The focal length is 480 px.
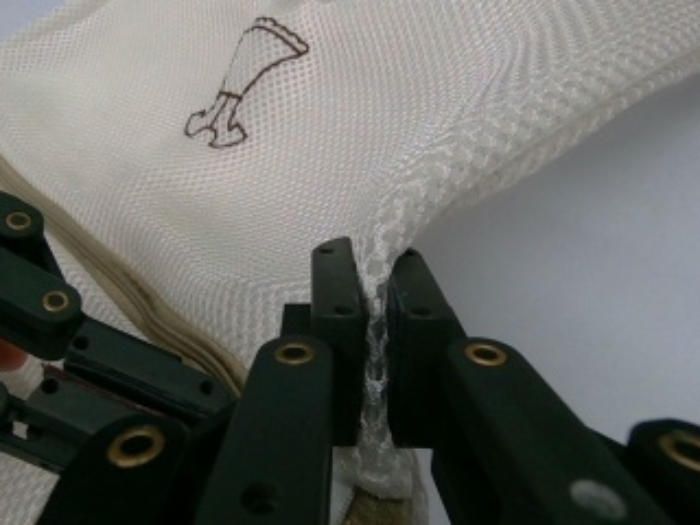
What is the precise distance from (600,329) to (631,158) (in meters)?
0.078

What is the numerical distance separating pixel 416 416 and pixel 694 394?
0.110m

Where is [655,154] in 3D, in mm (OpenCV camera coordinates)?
(120, -43, 195)

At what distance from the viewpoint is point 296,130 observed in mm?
222

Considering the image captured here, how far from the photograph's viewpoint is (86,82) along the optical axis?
0.895ft

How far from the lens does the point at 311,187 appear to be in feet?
0.677

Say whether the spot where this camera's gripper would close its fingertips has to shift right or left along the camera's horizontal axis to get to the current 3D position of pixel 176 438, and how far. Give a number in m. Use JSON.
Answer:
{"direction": "left", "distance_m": 0.022}

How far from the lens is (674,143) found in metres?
0.197

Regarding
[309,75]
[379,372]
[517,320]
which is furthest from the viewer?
[309,75]

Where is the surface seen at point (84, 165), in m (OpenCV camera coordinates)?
(-0.141, -0.052, 0.243)

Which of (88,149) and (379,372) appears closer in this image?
(379,372)

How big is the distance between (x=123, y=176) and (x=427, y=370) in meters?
0.206

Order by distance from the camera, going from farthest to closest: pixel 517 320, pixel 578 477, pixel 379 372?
pixel 517 320 > pixel 379 372 > pixel 578 477

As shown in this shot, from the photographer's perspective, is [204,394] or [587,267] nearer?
[204,394]

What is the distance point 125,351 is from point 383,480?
55mm

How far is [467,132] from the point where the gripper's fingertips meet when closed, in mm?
46

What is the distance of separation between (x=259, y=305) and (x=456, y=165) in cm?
9.8

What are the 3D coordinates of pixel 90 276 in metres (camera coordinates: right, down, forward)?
(-0.116, 0.006, 0.205)

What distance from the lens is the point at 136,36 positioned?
28.0cm

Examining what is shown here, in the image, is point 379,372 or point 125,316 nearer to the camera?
point 379,372

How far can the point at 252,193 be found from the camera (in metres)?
0.210

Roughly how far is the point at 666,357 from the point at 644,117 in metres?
0.109

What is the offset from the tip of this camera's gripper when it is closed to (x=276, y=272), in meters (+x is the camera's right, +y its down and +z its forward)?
(-0.031, -0.003, 0.075)

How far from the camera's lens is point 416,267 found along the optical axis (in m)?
0.096

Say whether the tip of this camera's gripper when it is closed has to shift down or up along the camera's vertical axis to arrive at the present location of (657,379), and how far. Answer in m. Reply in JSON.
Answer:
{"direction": "down", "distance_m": 0.029}

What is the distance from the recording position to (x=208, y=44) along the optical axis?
261 mm

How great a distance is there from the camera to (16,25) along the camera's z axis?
0.353 meters
